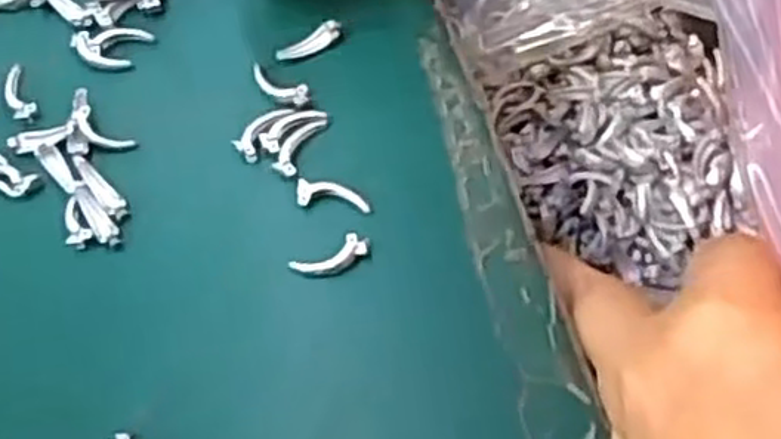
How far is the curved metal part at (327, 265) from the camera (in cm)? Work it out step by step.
Edge pixels: (299, 276), (368, 240)
True size ≈ 2.1 cm
Size in pixels = √((368 - 299)² + (276 - 240)²) = 78 px
Focal length ≈ 960 px
Distance = focal length · true size / size in pixels = 960 · 2.1 / 78 = 25.8 cm
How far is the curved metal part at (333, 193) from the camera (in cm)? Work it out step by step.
Edge pixels: (295, 192), (368, 201)
True size ≈ 2.0 cm
Size in pixels = √((368 - 295)² + (201 - 192)²) = 74 px
Distance = focal length · true size / size in pixels = 960 · 2.0 / 74 = 25.9 cm
